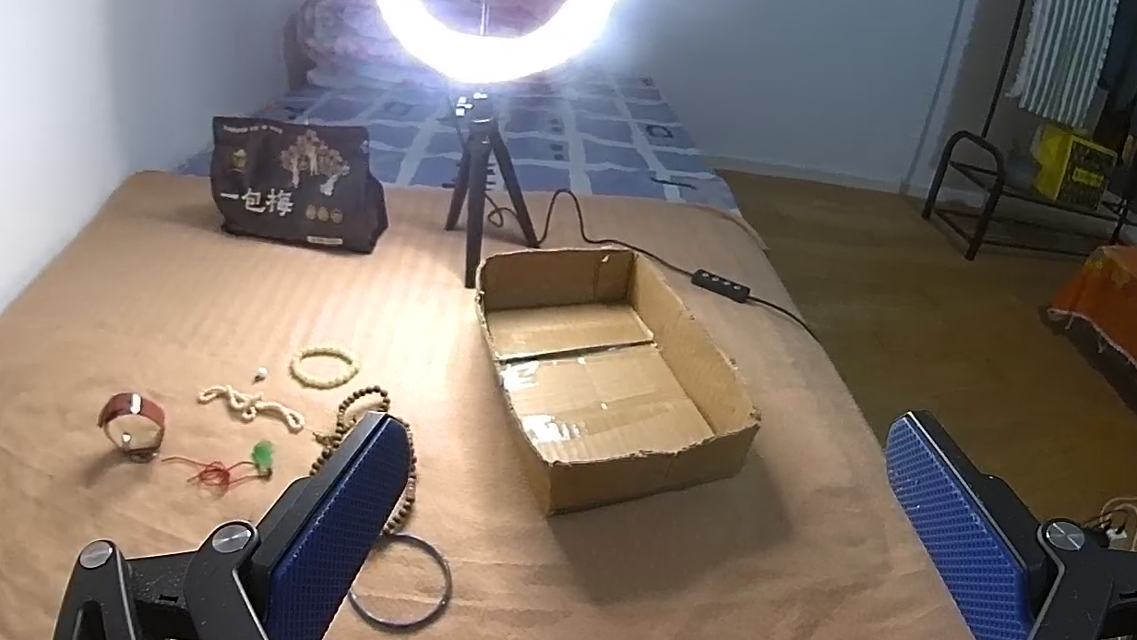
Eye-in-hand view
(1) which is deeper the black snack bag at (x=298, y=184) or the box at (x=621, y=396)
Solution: the black snack bag
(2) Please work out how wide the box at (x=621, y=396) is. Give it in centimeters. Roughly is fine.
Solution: 18 centimeters
